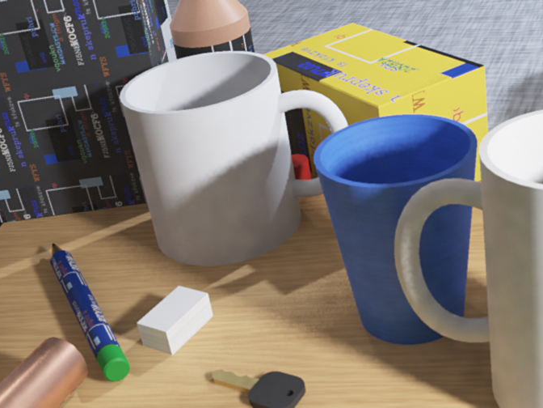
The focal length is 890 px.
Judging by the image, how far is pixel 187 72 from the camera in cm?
53.7

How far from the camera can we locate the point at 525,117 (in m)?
0.35

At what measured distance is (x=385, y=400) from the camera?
1.265 ft

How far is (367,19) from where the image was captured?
33.65 inches

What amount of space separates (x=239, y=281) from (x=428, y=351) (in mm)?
121

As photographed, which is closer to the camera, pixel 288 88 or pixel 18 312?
pixel 18 312

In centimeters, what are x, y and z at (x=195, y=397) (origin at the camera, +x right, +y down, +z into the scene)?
(-3.5, 8.9, 40.7)

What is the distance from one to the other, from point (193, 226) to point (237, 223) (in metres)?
0.02

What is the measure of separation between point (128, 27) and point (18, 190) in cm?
13.7

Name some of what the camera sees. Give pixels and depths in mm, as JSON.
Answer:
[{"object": "marker", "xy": [90, 316], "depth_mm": 455}, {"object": "mug", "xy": [536, 257], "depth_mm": 313}, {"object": "block", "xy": [174, 320], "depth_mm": 438}]

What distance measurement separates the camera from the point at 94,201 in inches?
23.02

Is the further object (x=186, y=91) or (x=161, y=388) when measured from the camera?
(x=186, y=91)

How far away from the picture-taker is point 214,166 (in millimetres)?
474

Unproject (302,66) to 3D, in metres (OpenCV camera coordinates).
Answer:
(0.019, -0.085, 0.553)

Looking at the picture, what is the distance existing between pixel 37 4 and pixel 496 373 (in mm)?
335

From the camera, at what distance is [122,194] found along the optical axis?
22.92 inches

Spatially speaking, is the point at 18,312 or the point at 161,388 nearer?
the point at 161,388

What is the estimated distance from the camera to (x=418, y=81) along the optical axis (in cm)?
50.2
